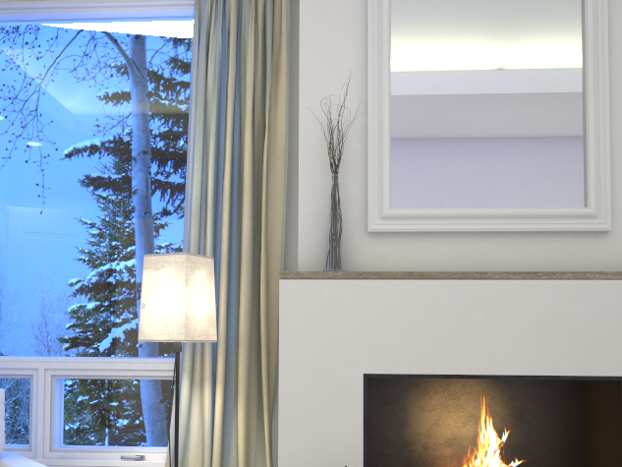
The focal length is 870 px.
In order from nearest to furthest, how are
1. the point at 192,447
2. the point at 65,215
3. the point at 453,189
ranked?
the point at 453,189
the point at 192,447
the point at 65,215

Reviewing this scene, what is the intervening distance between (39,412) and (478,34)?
2.25 meters

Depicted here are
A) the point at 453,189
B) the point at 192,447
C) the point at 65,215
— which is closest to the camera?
the point at 453,189

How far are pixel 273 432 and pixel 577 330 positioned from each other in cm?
123

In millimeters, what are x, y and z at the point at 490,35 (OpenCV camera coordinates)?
(640, -703, 3216)

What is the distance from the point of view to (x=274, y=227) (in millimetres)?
3485

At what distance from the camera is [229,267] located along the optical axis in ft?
11.4

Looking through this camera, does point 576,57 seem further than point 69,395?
No

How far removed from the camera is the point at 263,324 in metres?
3.40

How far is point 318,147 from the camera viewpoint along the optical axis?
126 inches

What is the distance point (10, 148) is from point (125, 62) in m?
0.62

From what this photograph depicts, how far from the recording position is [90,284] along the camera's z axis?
3.62 metres

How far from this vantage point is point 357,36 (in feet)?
10.6

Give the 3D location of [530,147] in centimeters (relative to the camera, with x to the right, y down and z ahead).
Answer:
(77, -30, 316)

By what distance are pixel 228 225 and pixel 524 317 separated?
119cm

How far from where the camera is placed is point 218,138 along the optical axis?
11.6ft

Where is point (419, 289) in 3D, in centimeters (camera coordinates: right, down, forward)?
(37, 19, 301)

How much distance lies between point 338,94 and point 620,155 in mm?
1016

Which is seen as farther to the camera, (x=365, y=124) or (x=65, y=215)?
(x=65, y=215)

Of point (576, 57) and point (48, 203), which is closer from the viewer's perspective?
point (576, 57)

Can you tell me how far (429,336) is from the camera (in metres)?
2.99

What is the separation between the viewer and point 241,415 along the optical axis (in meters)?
3.35

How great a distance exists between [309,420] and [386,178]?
0.89m
